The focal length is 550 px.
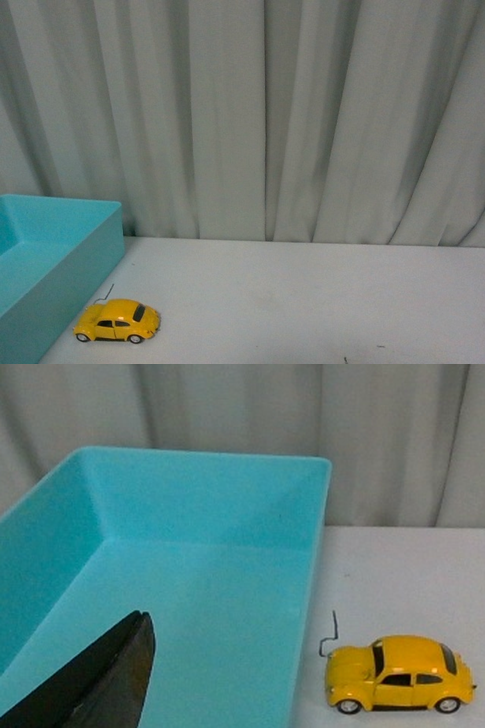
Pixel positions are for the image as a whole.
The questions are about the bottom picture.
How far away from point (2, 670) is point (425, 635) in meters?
0.330

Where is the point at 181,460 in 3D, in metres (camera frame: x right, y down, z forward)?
(-0.055, -0.079, 0.506)

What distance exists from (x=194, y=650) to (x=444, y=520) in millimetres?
294

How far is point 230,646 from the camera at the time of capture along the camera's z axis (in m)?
0.449

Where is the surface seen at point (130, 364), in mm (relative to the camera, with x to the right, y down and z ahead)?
(-97, -159, 484)

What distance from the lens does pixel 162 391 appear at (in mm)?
514

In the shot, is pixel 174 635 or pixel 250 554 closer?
pixel 174 635

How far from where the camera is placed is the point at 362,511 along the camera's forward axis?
0.565m

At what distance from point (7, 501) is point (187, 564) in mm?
218

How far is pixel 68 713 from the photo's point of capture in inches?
3.06

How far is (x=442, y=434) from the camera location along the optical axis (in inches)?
19.80

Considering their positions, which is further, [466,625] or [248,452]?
[248,452]

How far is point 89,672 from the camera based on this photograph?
0.280 feet

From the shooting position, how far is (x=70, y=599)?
1.666 feet

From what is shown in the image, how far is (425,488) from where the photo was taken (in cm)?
54.0

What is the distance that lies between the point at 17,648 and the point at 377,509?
0.352 metres
